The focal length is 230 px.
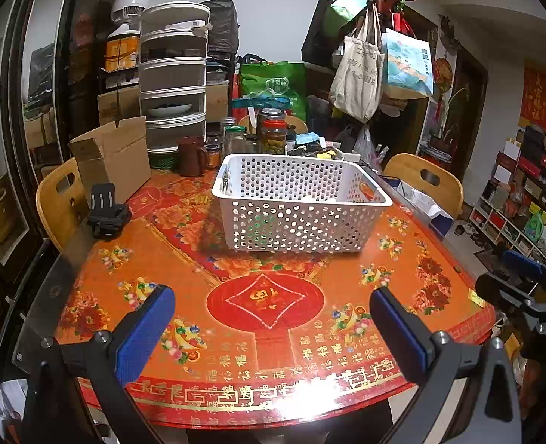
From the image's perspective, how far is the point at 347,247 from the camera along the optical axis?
0.421 meters

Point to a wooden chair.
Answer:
[58, 204]

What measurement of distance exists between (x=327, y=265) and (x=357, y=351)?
0.571 feet

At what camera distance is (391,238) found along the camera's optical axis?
1.614 ft

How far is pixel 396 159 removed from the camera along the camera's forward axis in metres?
0.884

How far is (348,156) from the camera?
0.895 meters

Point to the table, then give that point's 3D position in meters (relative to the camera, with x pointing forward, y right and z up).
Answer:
[409,283], at (0.377, 0.263, -0.118)

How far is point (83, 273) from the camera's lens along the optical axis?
32.4 centimetres

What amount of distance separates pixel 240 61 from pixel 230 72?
1.073ft

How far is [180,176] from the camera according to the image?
67.9 centimetres

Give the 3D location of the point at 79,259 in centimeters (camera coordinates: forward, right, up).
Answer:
(35.0, -40.0, -7.7)

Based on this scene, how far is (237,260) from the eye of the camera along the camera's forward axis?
40.9cm

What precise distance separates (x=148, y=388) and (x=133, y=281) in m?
0.193

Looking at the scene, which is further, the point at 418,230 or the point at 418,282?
the point at 418,230

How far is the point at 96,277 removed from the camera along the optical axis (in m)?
0.325

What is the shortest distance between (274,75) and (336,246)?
1.091m

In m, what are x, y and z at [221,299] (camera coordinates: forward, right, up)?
(0.335, -0.078, -0.119)

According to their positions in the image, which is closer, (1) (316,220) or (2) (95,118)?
(1) (316,220)

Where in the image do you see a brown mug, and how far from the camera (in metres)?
[190, 156], 0.644 metres

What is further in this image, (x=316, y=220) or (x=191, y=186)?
(x=191, y=186)
